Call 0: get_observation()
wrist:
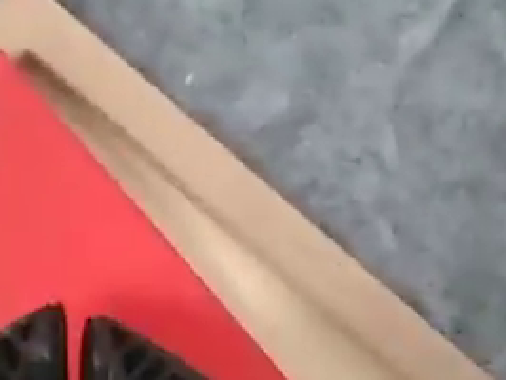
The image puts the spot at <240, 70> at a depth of 6.6 in.
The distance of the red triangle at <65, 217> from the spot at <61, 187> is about 0.2 in.
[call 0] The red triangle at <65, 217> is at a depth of 5.4 in.
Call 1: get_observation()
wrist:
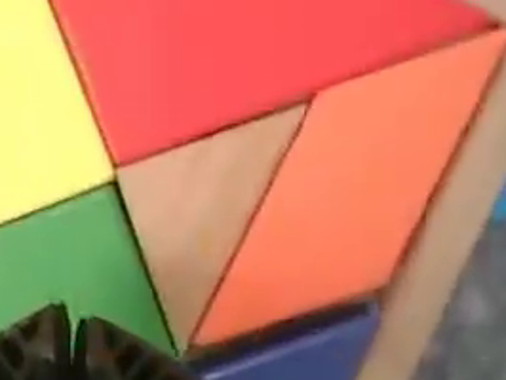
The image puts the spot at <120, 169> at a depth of 5.6 in.
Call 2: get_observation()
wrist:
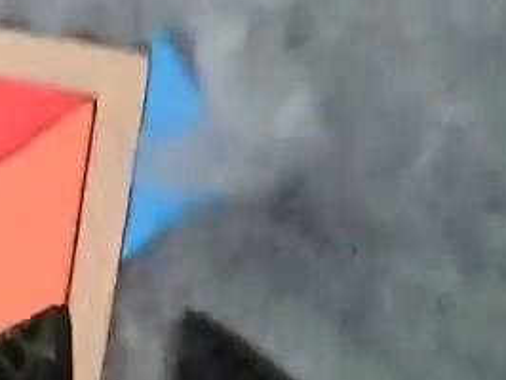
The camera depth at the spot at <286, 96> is 7.5 in.
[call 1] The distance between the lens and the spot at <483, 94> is 6.1 in.
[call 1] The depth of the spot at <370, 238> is 6.1 in.
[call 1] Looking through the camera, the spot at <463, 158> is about 6.1 in away.
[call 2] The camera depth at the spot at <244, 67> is 7.4 in.
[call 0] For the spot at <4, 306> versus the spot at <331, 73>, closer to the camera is the spot at <4, 306>.
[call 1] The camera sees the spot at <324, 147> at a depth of 5.9 in.
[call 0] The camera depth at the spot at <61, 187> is 5.5 in.
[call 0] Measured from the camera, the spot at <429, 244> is 6.8 in away.
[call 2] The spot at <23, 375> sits 4.2 in from the camera.
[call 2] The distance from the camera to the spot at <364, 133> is 7.6 in.
